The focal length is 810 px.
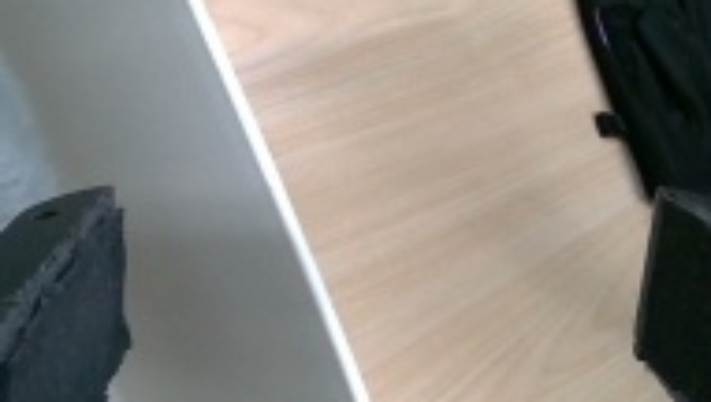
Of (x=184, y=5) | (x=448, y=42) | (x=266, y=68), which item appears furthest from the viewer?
(x=448, y=42)

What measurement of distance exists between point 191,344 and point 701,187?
331 millimetres

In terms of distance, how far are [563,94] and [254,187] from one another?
0.931ft

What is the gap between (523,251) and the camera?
0.35 metres

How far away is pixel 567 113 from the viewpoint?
1.347 ft

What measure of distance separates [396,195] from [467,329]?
5.9cm

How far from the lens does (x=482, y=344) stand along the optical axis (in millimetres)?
319

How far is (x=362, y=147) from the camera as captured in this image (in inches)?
12.60

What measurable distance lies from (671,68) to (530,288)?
190 millimetres

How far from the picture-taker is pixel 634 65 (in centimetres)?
44.8

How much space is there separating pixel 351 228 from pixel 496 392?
85 mm

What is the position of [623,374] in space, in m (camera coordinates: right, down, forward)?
(0.117, 0.076, 0.361)

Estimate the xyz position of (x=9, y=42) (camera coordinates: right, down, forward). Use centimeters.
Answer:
(-9.1, -4.2, 20.7)

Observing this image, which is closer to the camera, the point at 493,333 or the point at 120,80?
the point at 120,80

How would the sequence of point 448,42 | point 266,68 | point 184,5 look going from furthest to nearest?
point 448,42
point 266,68
point 184,5

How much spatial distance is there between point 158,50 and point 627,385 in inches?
10.64

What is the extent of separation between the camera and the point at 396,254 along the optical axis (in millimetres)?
310

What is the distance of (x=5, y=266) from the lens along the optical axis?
77 millimetres

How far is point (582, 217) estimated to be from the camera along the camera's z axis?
15.23 inches

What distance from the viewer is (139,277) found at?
19.2cm

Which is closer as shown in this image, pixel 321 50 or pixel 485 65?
pixel 321 50

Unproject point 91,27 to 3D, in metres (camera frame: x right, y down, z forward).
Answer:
(-0.063, -0.041, 0.188)

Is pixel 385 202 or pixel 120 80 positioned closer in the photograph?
pixel 120 80
